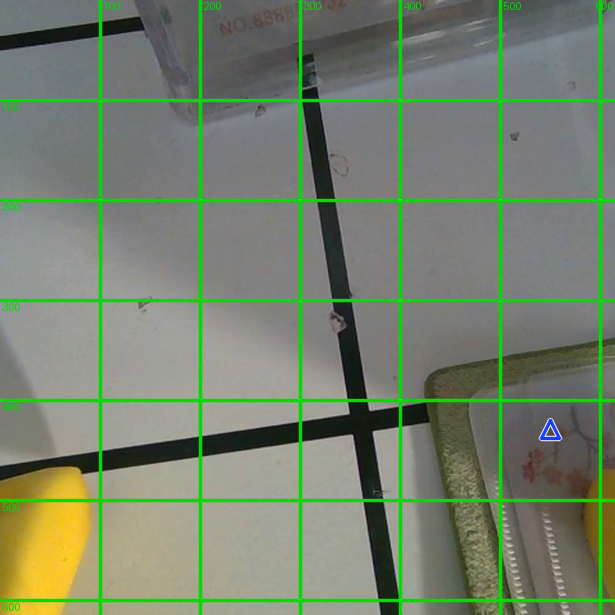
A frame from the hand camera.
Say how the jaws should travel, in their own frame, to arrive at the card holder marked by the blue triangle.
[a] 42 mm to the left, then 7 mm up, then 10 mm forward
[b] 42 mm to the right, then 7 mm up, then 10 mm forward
b

